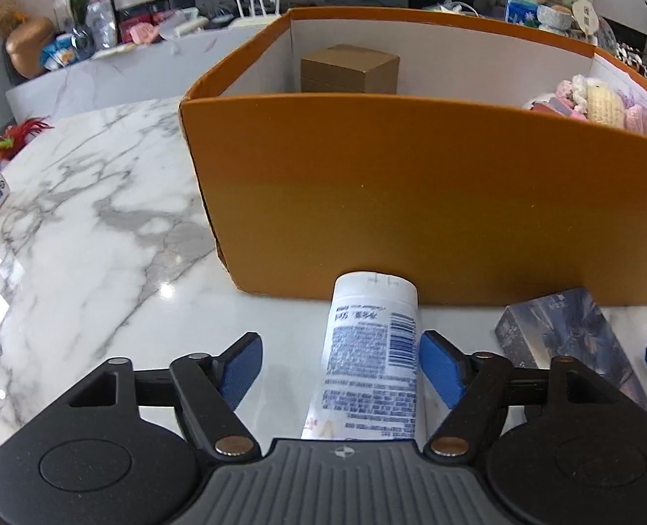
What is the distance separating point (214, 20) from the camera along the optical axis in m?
1.239

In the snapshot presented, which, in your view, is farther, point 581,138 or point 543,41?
point 543,41

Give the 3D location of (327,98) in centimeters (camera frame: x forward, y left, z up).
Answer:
(11.5, -0.1, 5.5)

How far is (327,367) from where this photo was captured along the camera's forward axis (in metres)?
0.157

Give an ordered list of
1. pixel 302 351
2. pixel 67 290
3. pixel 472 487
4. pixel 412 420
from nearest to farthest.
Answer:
pixel 472 487
pixel 412 420
pixel 302 351
pixel 67 290

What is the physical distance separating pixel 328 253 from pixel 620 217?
14.3 cm

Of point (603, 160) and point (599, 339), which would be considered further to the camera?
point (599, 339)

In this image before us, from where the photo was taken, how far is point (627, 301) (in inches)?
6.87

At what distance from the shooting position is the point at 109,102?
1.421 meters

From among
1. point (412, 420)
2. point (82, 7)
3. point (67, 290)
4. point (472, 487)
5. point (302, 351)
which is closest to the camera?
point (472, 487)

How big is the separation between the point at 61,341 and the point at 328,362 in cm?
17.2

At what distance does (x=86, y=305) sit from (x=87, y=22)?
188.7 centimetres

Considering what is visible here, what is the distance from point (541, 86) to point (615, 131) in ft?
0.740

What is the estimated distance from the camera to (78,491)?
0.042 meters

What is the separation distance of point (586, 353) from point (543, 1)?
4.959 ft

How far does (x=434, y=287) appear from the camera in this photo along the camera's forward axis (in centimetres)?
18.1

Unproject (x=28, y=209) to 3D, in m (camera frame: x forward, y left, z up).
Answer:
(0.292, 0.313, 0.053)

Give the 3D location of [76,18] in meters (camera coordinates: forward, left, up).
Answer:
(1.159, 1.211, 1.144)

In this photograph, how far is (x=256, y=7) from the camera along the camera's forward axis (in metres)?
1.222

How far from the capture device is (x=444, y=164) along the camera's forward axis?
0.418 feet

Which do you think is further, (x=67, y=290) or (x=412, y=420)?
(x=67, y=290)

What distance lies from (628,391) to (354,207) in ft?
0.520

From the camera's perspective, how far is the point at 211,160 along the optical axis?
13.9cm
